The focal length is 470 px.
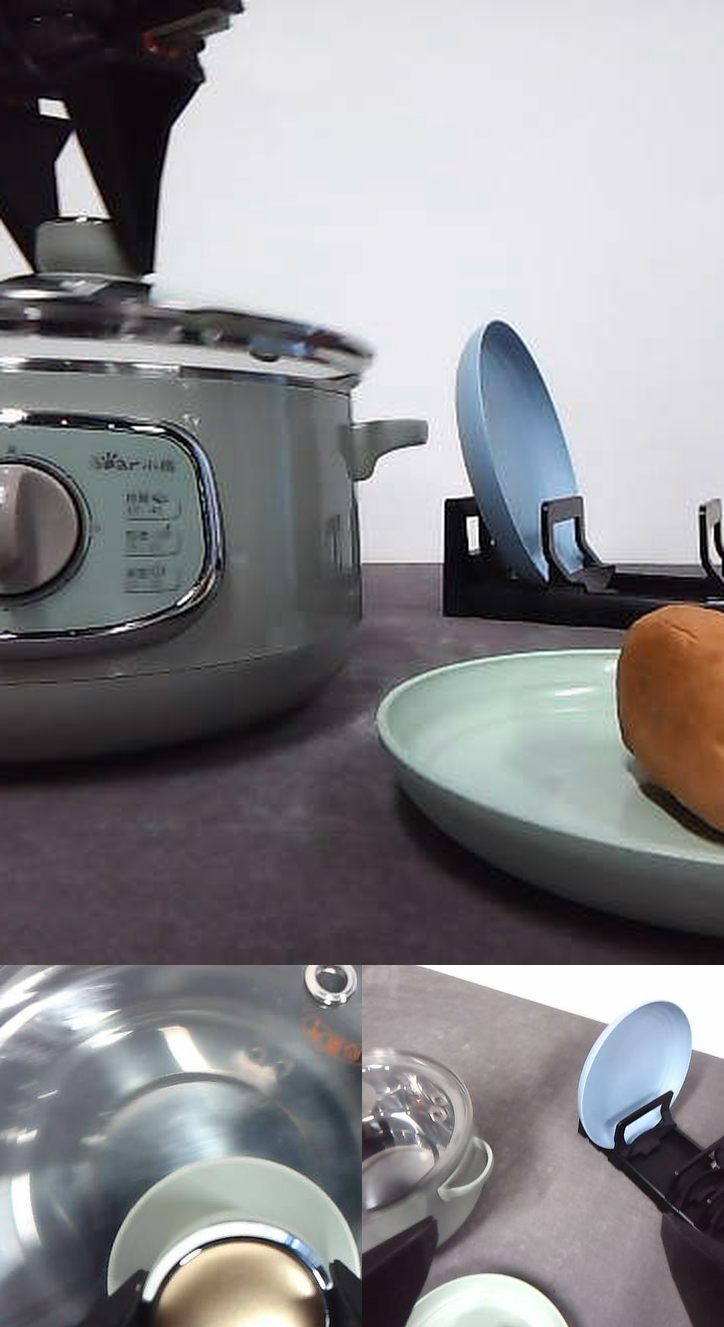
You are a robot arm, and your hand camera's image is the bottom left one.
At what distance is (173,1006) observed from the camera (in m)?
0.205

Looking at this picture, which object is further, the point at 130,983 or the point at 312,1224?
the point at 130,983

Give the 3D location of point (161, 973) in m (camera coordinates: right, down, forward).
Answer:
(-0.007, -0.064, 0.181)

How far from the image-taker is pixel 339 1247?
13.4 cm

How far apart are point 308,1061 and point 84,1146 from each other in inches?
4.79

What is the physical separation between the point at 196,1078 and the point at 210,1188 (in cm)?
14.3

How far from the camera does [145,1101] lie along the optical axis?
25.5cm

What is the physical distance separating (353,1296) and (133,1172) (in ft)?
0.568

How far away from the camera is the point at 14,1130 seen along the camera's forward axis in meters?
0.208

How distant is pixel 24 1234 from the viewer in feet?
0.751

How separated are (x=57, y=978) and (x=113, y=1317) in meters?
0.117

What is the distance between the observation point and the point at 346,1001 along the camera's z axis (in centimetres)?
17.6

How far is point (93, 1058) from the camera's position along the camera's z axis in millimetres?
215

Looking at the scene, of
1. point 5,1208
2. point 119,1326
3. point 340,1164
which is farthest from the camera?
point 340,1164

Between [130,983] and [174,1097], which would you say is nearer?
[130,983]

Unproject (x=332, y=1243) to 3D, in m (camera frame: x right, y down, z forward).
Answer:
(0.043, 0.028, 0.129)

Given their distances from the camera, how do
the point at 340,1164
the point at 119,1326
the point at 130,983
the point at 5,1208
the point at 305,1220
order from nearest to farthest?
the point at 119,1326 < the point at 305,1220 < the point at 130,983 < the point at 5,1208 < the point at 340,1164

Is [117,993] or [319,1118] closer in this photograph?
[117,993]

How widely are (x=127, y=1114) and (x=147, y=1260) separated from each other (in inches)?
5.65

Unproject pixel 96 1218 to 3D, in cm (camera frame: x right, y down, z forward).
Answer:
(-4.3, 3.8, 25.0)

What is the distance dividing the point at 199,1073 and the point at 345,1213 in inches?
4.33

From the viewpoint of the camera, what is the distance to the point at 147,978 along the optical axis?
0.182m

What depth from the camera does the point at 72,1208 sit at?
0.808 feet
